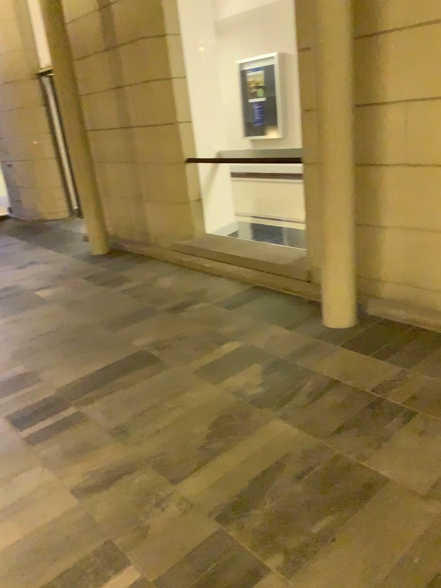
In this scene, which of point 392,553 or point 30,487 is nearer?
point 392,553

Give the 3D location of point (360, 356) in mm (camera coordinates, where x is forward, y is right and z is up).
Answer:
(2775, 801, -389)

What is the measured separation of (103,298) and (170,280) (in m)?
0.63

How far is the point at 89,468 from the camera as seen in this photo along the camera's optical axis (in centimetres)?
213

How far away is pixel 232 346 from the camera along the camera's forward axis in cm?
307

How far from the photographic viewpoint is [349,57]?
9.20 feet

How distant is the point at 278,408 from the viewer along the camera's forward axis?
94.0 inches

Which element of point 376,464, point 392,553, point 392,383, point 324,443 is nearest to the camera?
point 392,553

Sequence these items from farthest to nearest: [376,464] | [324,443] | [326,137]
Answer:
[326,137]
[324,443]
[376,464]

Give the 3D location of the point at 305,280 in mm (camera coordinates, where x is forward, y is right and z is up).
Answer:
(3859, 679, 58)

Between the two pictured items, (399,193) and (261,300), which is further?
(261,300)

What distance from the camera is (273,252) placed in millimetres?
4379

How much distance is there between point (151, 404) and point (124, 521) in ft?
2.52

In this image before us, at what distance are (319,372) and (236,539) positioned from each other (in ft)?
3.83

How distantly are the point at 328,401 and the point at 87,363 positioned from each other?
1.53 metres

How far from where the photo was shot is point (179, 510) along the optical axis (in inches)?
72.7

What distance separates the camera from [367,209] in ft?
11.0

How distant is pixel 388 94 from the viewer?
119 inches

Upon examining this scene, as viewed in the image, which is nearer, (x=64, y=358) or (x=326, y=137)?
(x=326, y=137)

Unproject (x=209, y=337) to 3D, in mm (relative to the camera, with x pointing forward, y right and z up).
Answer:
(3227, -69, -331)

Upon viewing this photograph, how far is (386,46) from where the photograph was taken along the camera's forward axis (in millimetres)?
2934

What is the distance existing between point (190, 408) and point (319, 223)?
1443 mm

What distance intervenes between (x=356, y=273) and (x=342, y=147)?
1.05 meters
